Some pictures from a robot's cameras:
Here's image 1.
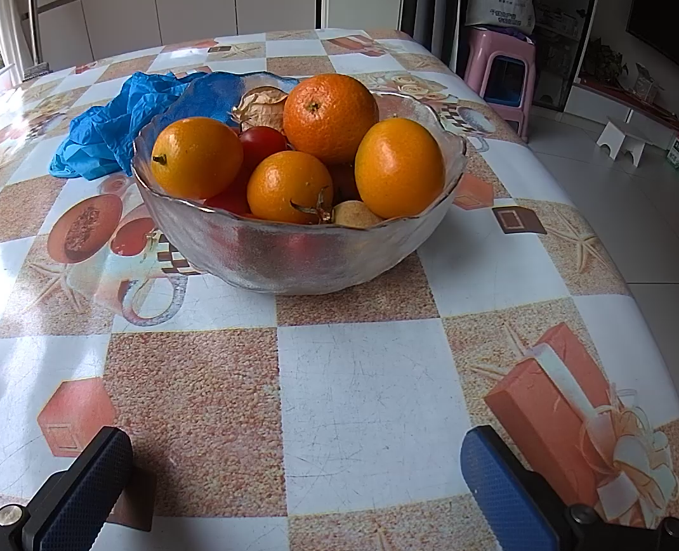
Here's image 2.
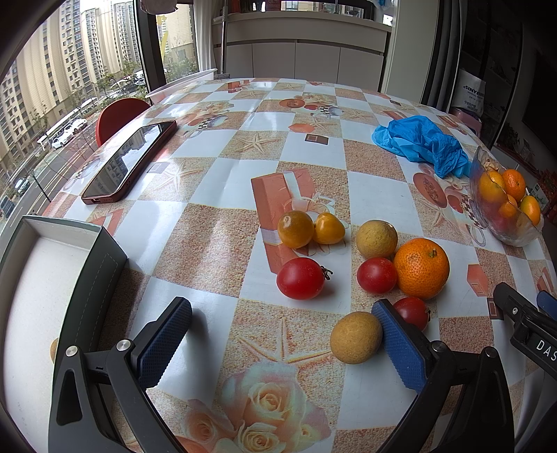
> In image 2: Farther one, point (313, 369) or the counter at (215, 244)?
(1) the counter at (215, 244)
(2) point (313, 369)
1
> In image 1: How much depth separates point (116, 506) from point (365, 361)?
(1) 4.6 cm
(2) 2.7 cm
1
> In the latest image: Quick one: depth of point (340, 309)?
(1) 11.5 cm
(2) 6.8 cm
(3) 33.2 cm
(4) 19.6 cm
1
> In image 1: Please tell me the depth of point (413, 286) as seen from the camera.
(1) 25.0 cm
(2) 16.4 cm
2
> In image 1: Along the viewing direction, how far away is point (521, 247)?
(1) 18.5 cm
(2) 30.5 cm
1
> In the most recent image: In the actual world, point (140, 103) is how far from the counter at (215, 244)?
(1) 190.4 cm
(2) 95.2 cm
2
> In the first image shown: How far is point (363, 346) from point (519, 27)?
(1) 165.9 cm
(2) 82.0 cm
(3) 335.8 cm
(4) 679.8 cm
1
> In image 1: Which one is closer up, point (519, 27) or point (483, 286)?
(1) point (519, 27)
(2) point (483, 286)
2
